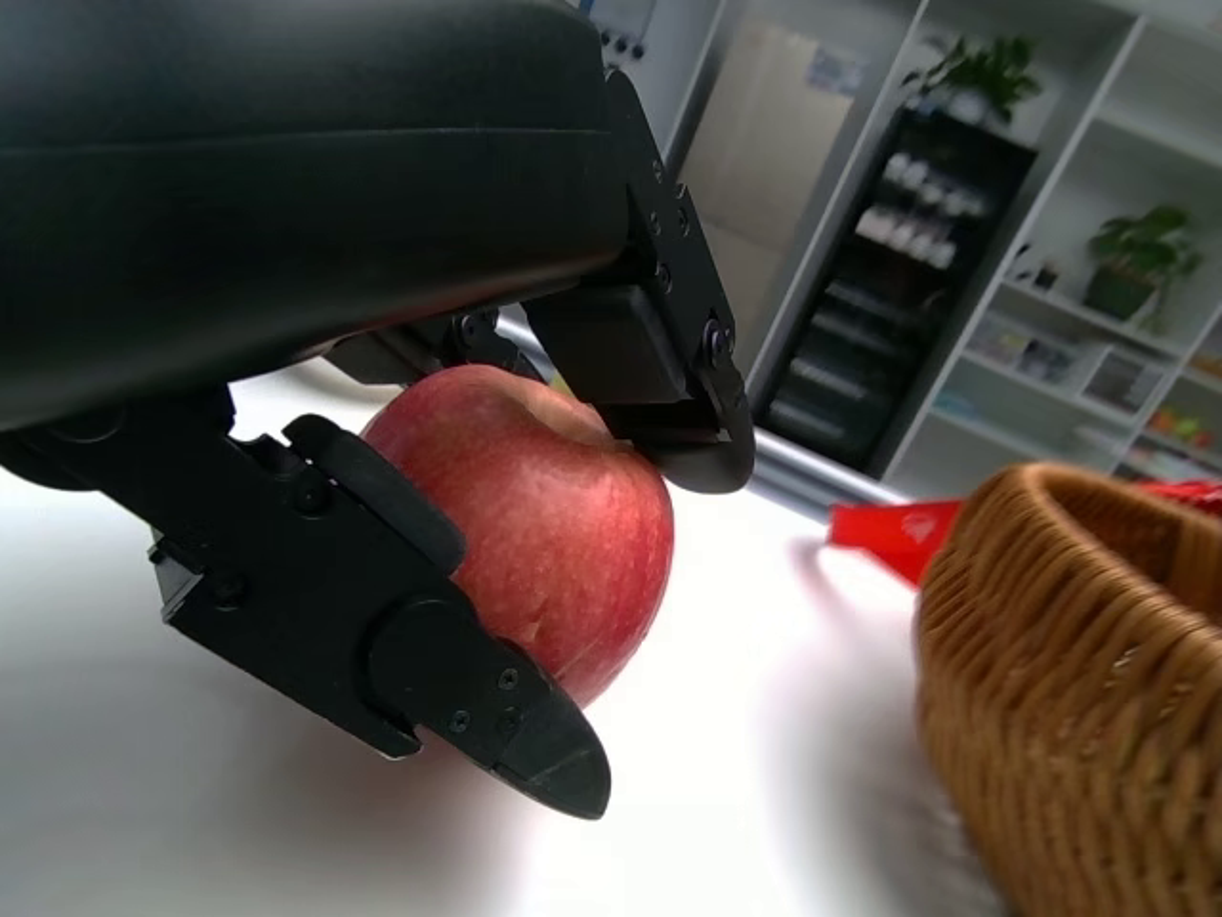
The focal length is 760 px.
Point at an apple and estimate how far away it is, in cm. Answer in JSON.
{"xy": [562, 514], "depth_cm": 12.6}
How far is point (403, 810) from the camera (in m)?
0.136
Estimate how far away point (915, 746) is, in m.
0.211
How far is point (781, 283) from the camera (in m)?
2.540
